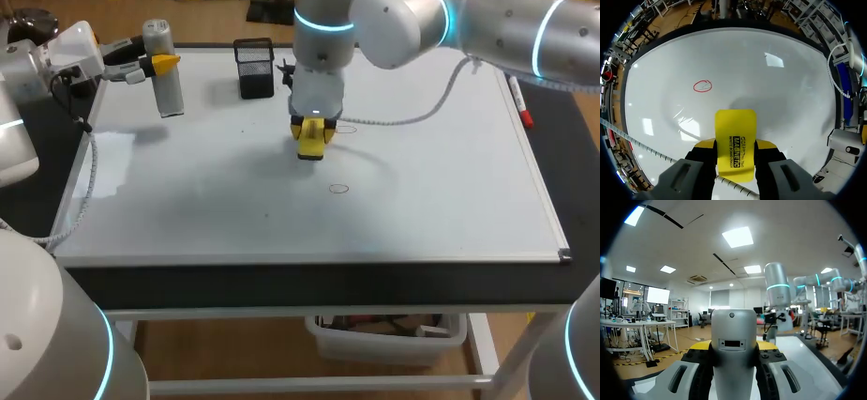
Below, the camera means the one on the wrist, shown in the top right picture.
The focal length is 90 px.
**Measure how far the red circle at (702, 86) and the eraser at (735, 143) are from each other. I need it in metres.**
Roughly 0.117 m.

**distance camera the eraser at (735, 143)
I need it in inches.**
Roughly 3.4 in.

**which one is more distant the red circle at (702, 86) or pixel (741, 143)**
The red circle at (702, 86).

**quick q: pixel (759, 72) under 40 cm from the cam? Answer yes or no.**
Yes.

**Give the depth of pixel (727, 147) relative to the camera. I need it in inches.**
Roughly 3.4 in.

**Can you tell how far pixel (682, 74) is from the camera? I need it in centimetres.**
Roughly 15.2 cm.

